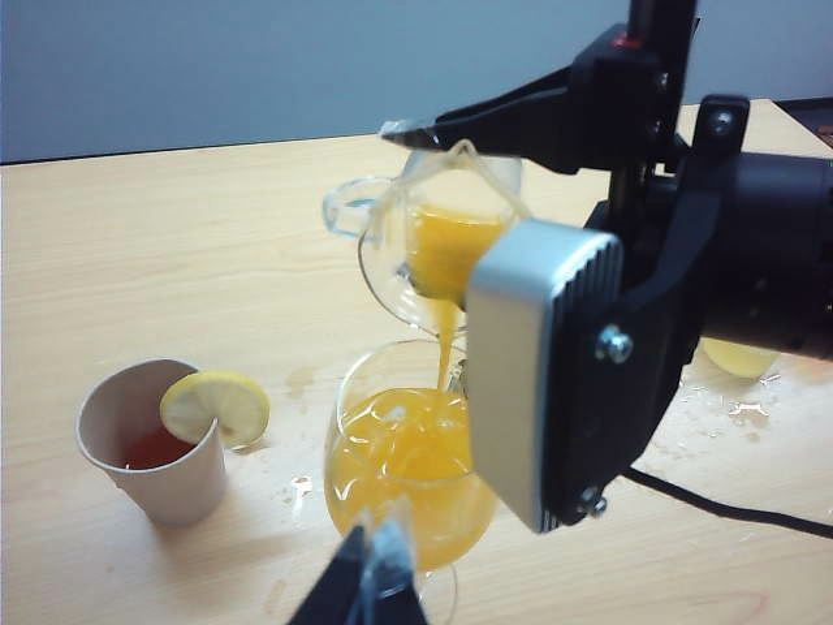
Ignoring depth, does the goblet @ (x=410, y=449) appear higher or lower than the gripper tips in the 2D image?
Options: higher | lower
higher
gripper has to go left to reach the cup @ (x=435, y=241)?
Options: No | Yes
No
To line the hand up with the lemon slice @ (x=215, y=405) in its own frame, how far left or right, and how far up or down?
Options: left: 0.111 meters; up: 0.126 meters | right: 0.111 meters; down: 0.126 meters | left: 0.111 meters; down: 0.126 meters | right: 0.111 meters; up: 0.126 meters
left: 0.111 meters; down: 0.126 meters
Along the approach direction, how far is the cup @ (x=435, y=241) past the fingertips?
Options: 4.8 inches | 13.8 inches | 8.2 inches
4.8 inches
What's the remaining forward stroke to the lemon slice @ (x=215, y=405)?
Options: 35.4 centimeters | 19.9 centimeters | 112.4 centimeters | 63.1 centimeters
19.9 centimeters
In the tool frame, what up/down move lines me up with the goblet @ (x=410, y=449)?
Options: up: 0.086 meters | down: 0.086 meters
down: 0.086 meters
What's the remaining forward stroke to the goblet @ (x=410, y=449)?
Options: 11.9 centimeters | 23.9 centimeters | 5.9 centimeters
11.9 centimeters
